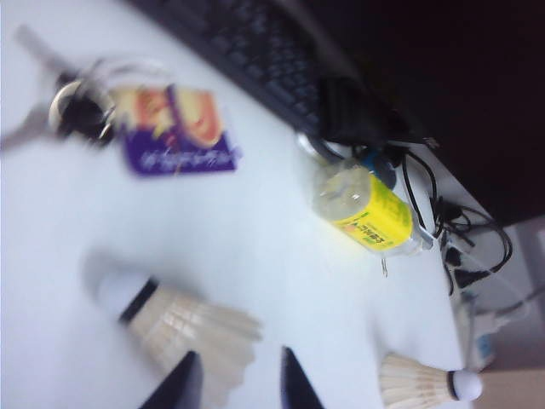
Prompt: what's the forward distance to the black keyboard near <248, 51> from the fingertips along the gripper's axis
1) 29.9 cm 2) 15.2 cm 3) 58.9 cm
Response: 1)

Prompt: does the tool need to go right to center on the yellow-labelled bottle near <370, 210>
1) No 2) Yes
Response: 2)

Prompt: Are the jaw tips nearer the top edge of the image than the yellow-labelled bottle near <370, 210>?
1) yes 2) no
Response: 2)

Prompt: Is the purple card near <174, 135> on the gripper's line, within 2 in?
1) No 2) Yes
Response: 1)

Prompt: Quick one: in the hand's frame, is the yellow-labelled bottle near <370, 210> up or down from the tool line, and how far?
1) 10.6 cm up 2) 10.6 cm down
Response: 2)

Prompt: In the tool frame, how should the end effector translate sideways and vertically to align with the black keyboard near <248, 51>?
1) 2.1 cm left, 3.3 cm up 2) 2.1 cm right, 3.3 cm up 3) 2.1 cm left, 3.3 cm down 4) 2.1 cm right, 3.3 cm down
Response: 1)

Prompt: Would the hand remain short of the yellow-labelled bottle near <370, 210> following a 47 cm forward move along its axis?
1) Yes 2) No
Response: 2)

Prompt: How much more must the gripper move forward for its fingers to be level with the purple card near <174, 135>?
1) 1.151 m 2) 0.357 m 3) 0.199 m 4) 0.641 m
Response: 3)

